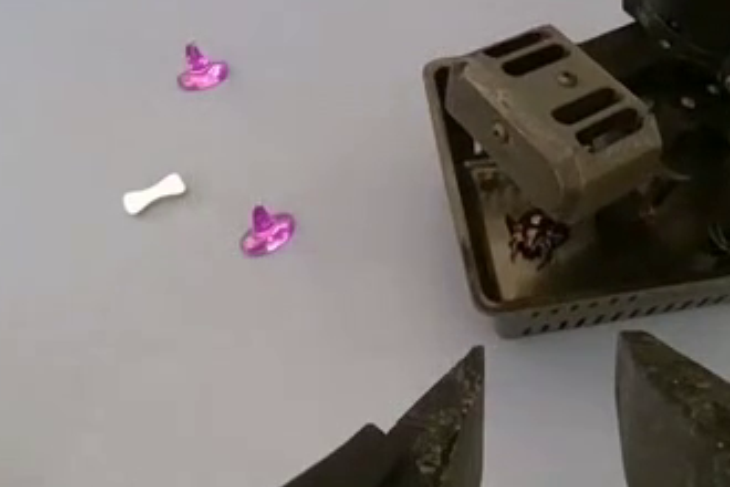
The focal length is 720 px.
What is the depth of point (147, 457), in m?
0.248
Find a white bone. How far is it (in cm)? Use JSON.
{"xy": [138, 200], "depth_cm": 30.0}
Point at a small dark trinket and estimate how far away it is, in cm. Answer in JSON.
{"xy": [527, 240], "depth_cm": 29.5}
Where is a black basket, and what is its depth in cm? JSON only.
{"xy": [640, 264], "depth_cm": 29.3}
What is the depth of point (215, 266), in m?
0.288
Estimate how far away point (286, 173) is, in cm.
31.4
